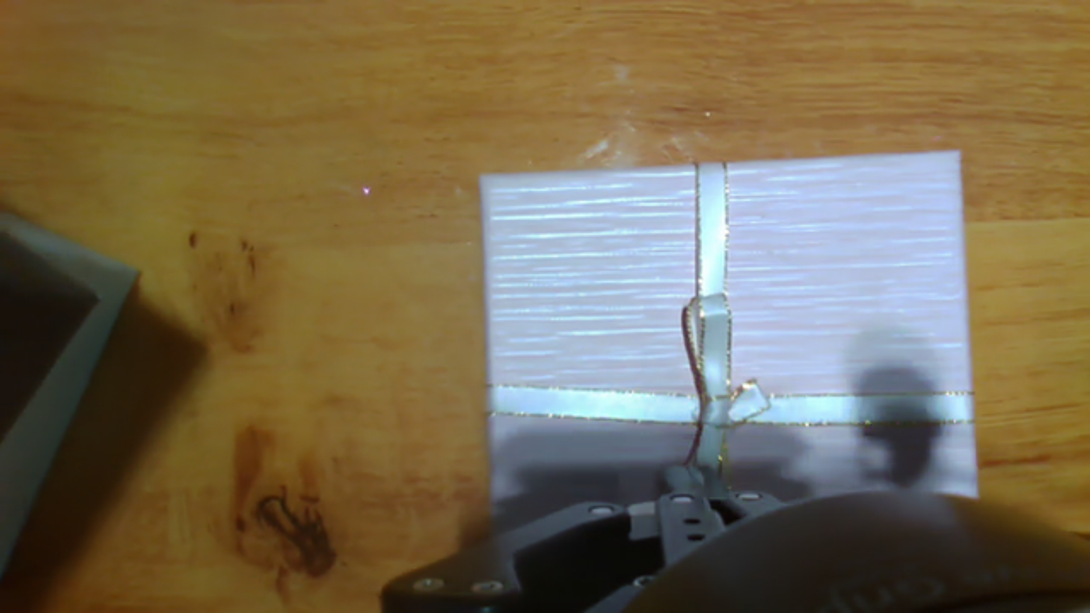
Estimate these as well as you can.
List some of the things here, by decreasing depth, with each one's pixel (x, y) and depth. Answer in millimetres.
1. white gift box: [842, 281]; 238 mm
2. gray box: [62, 300]; 196 mm

